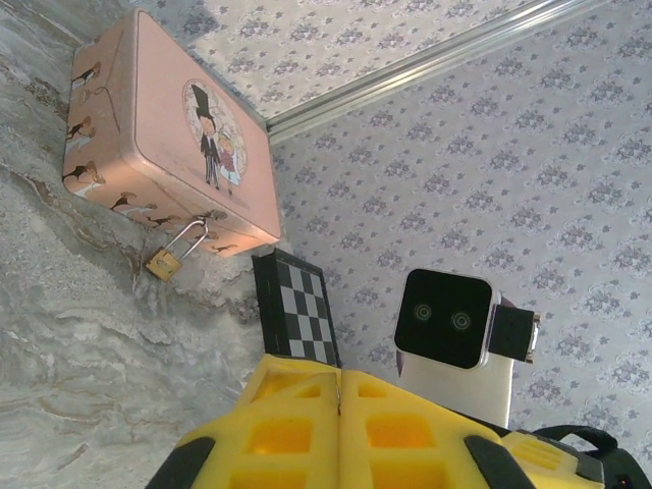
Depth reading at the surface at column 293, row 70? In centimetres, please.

75.2 cm

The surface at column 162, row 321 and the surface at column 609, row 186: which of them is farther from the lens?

the surface at column 609, row 186

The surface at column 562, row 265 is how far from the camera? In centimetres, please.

60.7 cm

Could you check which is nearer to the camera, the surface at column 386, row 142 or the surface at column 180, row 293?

the surface at column 180, row 293

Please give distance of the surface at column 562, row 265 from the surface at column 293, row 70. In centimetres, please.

57.4 cm

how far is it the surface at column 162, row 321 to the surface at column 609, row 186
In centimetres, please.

65.0 cm

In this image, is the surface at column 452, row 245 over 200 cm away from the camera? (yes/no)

no

